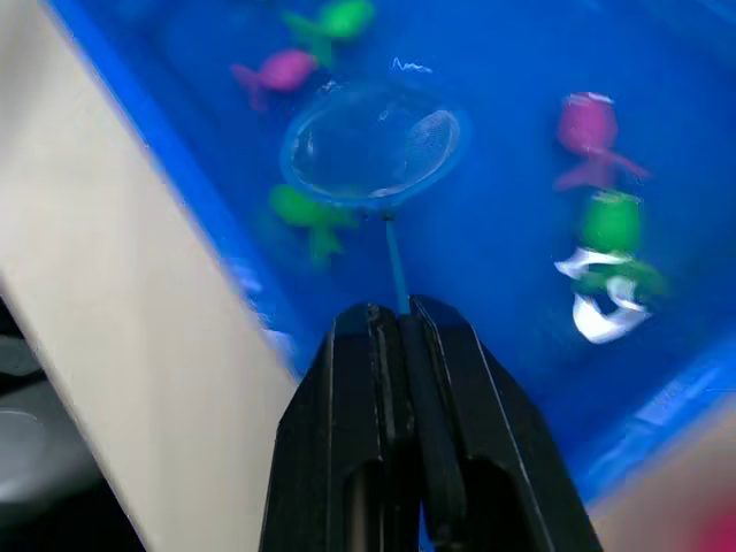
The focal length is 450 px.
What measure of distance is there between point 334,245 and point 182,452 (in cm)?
12.3

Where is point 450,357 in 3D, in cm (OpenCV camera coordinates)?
(1.2, 1.3, 6.7)

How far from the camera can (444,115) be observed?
0.596 feet

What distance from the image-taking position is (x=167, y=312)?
225 mm

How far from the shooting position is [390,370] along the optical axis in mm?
67

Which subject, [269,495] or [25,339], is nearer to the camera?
[269,495]

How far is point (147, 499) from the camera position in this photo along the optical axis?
206mm

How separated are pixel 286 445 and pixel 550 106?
16.4 cm

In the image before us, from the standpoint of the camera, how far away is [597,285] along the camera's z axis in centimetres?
15.6

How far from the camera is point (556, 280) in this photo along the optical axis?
0.160 meters

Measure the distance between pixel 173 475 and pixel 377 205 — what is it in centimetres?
15.6

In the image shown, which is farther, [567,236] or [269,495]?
[567,236]

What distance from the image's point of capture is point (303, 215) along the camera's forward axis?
180 millimetres

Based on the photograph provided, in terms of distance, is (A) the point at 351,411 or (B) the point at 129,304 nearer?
(A) the point at 351,411

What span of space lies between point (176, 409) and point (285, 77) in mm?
161

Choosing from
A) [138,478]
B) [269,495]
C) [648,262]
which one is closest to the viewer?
[269,495]

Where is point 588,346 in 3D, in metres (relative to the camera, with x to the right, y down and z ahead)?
(0.075, 0.025, 0.152)

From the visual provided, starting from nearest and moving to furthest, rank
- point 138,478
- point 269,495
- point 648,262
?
1. point 269,495
2. point 648,262
3. point 138,478

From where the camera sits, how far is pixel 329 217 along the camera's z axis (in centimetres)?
17.6

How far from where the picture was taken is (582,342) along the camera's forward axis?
153 millimetres

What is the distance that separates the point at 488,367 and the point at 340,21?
184 mm

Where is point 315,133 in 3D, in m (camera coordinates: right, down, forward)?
(-0.022, -0.057, 0.186)

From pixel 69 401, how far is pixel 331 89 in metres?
0.204
